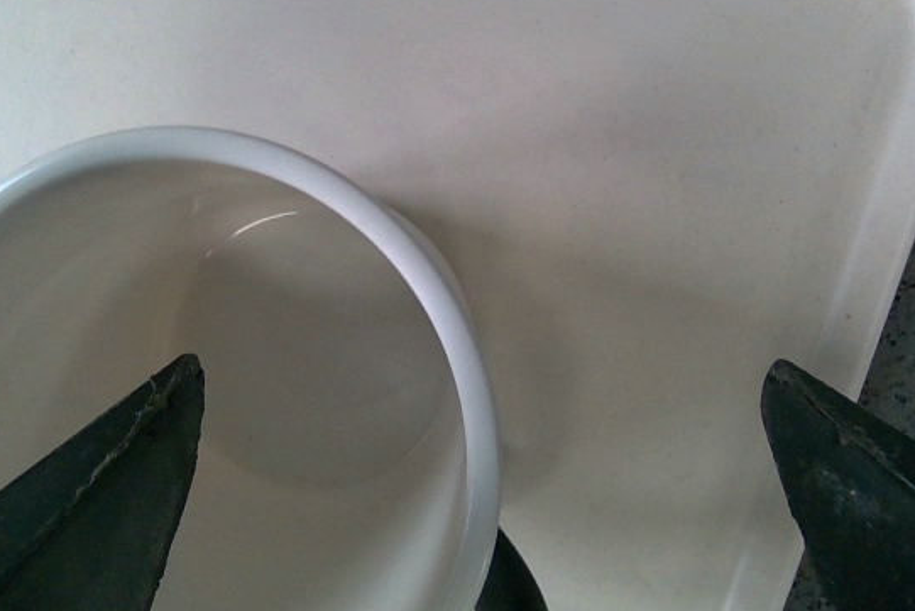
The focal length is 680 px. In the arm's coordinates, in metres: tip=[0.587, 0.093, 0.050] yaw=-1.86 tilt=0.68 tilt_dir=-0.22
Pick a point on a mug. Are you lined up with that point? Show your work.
Mug: at (305, 505)
Going straight down, the gripper lands at: (481, 377)
Offset right in the image ≈ -0.043 m
Offset up in the image ≈ -0.040 m
Image right, in the arm's axes = (cos(yaw), sin(yaw)) = (cos(-1.86), sin(-1.86)) = (-0.285, -0.958)
Image up, in the arm's axes = (-sin(yaw), cos(yaw)) = (0.958, -0.285)
Move = offset right × image right + offset up × image up = -0.043 × (-0.285, -0.958) + (-0.040) × (0.958, -0.285) = (-0.026, 0.053) m
Goal = tip + move = (0.587, 0.093) + (-0.026, 0.053) = (0.561, 0.146) m
Distance to move = √((-0.026)² + 0.053²) = 0.059 m
Lined up (within 0.02 m)? 0.059 ≥ 0.02, so no
